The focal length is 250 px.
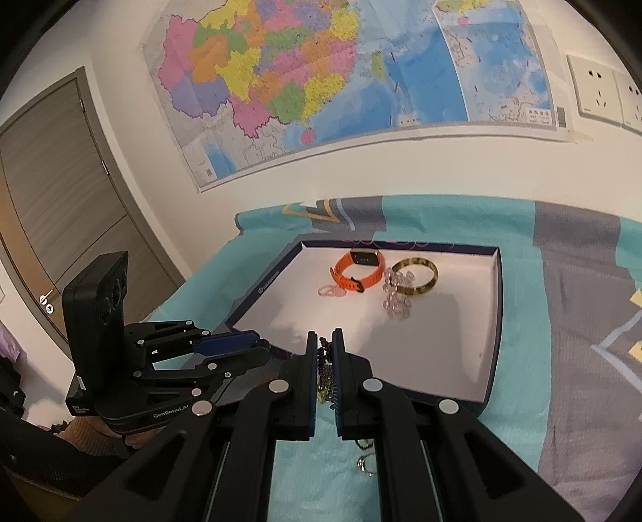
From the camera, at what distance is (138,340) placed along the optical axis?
0.544 feet

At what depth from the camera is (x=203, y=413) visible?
59 mm

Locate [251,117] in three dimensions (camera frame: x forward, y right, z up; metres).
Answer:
(0.423, -0.149, 0.338)

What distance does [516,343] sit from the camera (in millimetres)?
171

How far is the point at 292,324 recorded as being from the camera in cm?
30.0

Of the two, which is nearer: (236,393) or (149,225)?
(236,393)

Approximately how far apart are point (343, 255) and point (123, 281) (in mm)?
271

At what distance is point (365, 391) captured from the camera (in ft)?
0.238

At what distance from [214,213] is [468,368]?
0.828m

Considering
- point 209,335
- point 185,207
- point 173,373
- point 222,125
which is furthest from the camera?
point 185,207

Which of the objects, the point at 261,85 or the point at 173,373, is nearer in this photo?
the point at 173,373

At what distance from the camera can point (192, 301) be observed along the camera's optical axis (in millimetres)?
442

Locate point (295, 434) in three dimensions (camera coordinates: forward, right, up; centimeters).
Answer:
(6.3, -0.8, -4.7)

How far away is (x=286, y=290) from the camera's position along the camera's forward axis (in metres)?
0.355

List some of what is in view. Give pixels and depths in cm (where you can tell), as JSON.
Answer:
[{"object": "multicoloured wall map", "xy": [341, 81], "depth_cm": 29.1}, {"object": "grey-brown door", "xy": [60, 192]}]

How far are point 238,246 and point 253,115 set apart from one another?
12.29 inches

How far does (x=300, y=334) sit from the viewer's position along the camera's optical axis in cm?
28.2

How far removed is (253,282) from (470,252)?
0.337 metres
